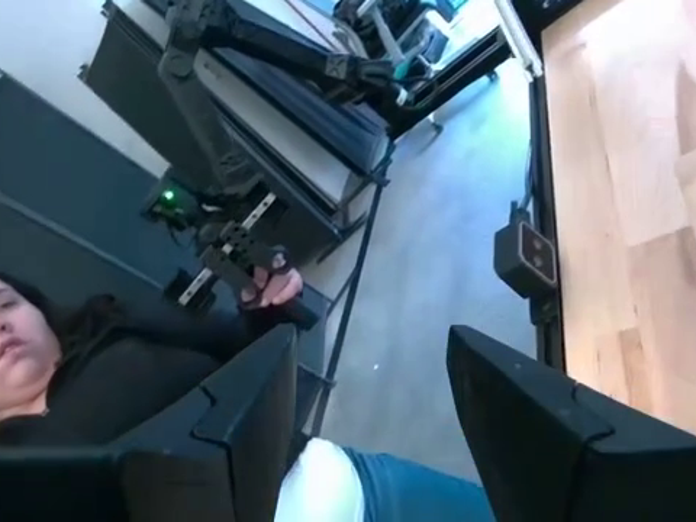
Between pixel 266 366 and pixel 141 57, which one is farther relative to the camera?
pixel 141 57

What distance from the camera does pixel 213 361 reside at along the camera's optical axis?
22.97 inches

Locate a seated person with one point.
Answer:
[22,363]

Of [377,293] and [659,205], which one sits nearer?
[659,205]

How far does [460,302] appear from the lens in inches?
71.06

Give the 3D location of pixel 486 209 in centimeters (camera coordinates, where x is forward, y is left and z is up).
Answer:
(200.5, -58.5, 21.8)

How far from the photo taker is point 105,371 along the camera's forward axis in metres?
0.547

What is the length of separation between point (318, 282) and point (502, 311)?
151.2cm

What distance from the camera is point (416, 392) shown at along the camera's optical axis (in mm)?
1709

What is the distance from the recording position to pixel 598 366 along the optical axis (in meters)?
0.320

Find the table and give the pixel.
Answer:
(653,276)

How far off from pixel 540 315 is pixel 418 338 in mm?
1524

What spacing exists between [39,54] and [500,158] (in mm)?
2539

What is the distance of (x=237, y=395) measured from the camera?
0.070 metres

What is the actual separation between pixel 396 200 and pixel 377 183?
0.419m

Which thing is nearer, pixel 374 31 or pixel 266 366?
pixel 266 366

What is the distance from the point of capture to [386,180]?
3.032 m

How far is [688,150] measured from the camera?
0.362 m

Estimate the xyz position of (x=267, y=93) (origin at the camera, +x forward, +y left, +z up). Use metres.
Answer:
(2.771, 0.480, 0.996)
